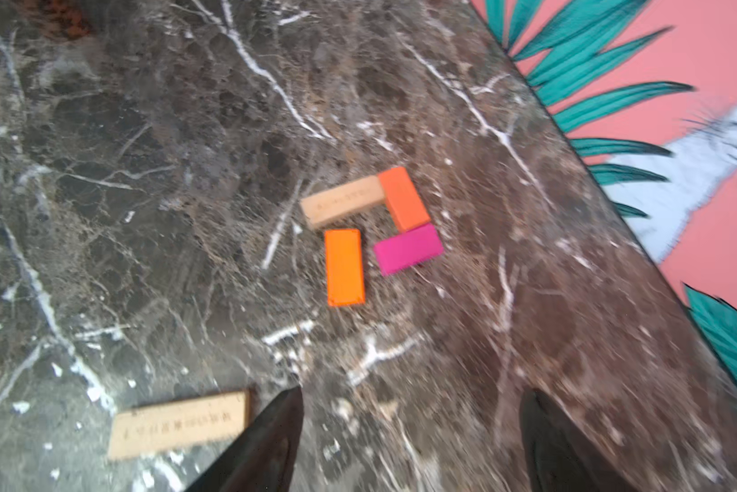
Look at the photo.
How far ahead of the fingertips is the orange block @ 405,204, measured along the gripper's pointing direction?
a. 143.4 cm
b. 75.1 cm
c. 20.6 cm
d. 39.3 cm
c
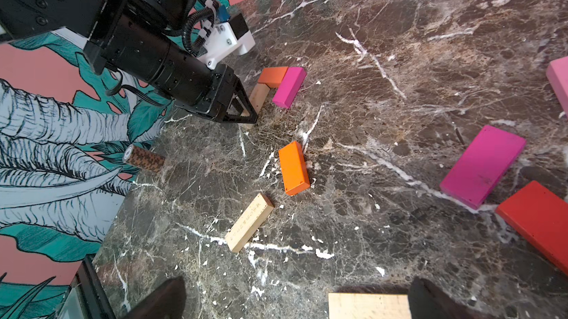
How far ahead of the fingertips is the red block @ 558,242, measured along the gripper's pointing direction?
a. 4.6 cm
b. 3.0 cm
a
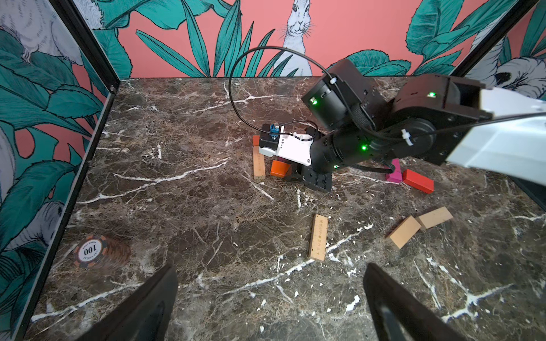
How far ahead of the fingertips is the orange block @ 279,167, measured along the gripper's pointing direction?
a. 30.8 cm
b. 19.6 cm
a
